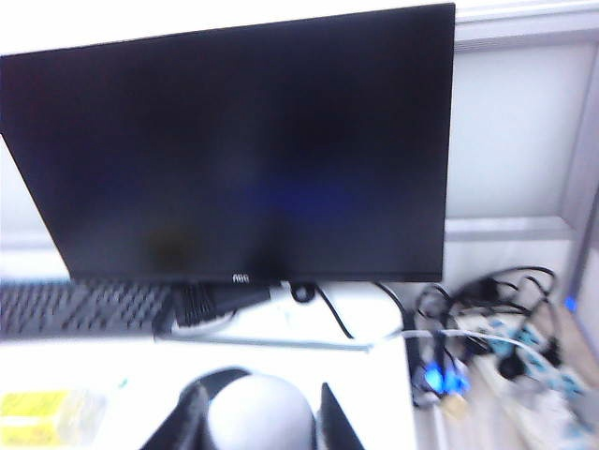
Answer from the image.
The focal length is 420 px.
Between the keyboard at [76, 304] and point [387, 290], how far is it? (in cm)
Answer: 50.1 cm
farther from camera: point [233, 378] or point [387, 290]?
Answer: point [387, 290]
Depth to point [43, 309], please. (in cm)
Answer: 68.9 cm
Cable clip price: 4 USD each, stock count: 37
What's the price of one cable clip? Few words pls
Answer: 4 USD each
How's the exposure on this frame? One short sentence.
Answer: It's overexposed, with the white desk surface washed out.
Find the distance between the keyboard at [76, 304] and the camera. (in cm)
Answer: 69.3 cm
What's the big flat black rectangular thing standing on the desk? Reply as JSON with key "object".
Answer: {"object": "monitor"}
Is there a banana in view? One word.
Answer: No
